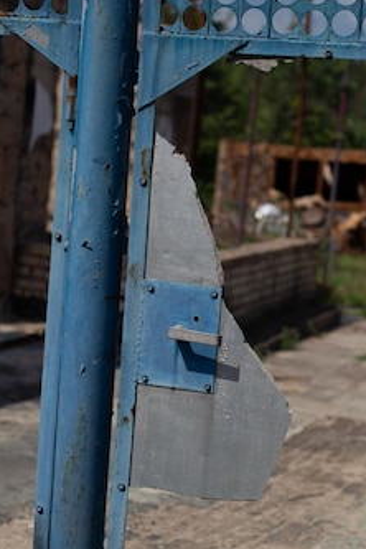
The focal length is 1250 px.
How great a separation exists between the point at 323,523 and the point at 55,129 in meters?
10.2

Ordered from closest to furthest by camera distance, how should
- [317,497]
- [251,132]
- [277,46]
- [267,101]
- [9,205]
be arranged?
[277,46] → [317,497] → [9,205] → [251,132] → [267,101]

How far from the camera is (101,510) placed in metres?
3.30

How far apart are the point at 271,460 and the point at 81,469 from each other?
19.6 inches

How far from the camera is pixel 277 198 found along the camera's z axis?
2497 centimetres

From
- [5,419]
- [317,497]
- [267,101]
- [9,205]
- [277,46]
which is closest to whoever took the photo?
[277,46]

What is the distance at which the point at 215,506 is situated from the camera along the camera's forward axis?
6.32 metres

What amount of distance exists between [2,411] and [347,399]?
9.28 ft

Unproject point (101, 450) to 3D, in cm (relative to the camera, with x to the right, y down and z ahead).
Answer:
(-22, 47, 330)

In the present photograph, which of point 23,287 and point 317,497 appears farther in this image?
point 23,287

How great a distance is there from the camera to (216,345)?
3250 millimetres

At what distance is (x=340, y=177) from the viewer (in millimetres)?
28479

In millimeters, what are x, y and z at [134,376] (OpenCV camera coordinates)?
(-129, 271, 3323)

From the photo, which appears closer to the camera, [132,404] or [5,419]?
[132,404]

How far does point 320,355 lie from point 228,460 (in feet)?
28.4

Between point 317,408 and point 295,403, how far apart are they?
186 millimetres

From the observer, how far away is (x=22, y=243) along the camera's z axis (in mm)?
11600

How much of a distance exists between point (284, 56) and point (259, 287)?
9839mm

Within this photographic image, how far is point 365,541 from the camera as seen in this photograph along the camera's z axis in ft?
19.1

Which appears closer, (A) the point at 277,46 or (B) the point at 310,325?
(A) the point at 277,46

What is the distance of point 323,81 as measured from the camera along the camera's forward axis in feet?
120

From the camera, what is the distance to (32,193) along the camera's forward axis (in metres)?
13.2

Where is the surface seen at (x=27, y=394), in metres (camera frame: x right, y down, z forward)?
(-1.08, 0.83, 8.71)
